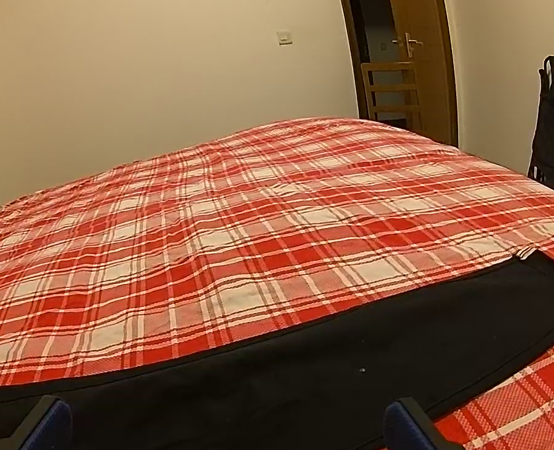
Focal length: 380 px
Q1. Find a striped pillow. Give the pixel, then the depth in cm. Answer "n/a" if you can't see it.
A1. n/a

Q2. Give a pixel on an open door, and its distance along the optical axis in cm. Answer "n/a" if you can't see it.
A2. x=406, y=21, 203.8cm

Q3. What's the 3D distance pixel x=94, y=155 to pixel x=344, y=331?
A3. About 215.1cm.

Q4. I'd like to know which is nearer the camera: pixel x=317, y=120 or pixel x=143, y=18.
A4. Pixel x=317, y=120.

